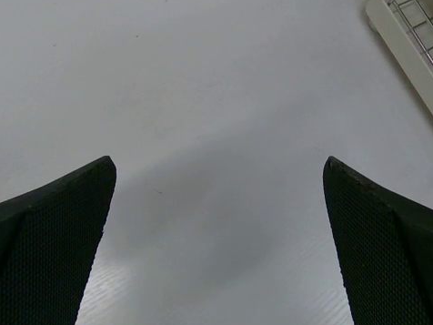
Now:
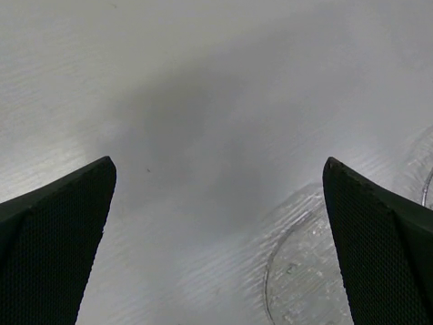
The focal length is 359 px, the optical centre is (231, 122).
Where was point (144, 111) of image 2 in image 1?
[188, 281]
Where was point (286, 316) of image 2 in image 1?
out of view
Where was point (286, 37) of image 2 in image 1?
[301, 200]
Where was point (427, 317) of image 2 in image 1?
on the gripper
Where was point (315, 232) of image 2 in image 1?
out of view
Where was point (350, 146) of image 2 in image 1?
hidden
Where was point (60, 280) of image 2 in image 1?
on the gripper
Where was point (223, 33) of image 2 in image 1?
[249, 203]
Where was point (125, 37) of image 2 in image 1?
[170, 218]
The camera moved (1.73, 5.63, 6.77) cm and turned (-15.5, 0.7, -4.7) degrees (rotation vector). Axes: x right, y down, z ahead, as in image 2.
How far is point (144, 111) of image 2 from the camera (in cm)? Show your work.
Match in image 1: (188, 281)
Lens distortion: small
Without the rotation = (188, 281) rotated by (15.5, -0.7, 4.7) degrees = (179, 171)
Shift in y = 171 - 111 = 60 px
Pixels from centre = 171 - 122 = 49 px
Depth = (focal length · move down - pixels from centre · move ahead) / shift = (359 · 5.63 - 49 · 6.77) / 60 = (2021.17 - 331.73) / 60 = 1689.44 / 60 = 28.2 cm
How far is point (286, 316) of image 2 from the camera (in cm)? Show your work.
Match in image 1: out of view, so can't triangulate
Depth ≈ 30.0 cm
